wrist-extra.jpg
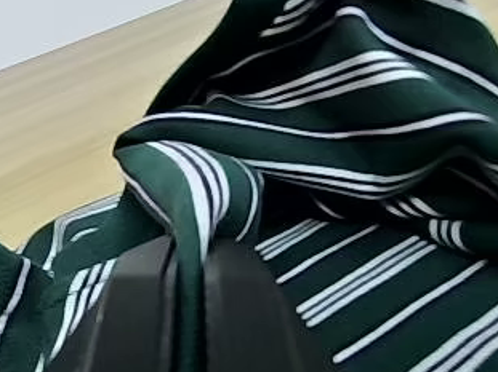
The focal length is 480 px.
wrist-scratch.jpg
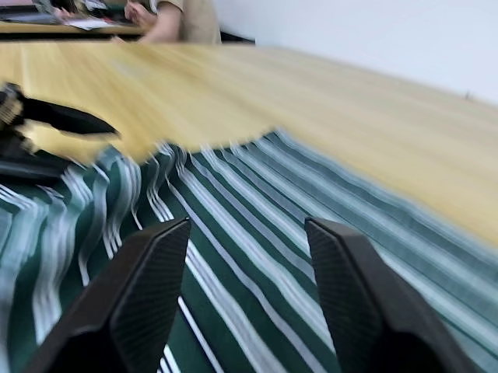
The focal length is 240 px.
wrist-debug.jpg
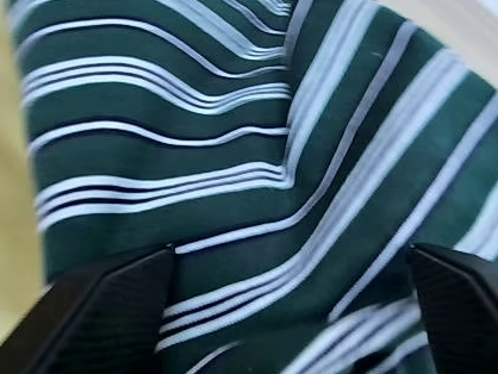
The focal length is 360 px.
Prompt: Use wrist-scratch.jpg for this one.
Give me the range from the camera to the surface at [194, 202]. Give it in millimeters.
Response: 198 mm

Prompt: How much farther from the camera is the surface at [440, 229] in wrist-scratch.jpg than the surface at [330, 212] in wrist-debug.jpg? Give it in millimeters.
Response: 79 mm

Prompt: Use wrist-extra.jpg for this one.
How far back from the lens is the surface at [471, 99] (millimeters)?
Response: 147 mm

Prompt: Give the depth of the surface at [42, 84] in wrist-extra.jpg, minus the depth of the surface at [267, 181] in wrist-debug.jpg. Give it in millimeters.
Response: 381 mm

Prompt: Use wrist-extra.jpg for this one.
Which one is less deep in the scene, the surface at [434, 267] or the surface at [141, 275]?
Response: the surface at [141, 275]

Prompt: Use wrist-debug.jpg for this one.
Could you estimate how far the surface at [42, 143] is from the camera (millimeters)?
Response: 107 mm

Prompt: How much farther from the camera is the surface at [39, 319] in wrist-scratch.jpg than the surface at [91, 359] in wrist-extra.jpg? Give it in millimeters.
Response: 61 mm

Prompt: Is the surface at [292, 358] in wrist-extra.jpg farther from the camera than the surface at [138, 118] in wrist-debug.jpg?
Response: no

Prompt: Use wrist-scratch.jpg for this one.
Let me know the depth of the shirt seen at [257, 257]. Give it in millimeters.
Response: 163 mm

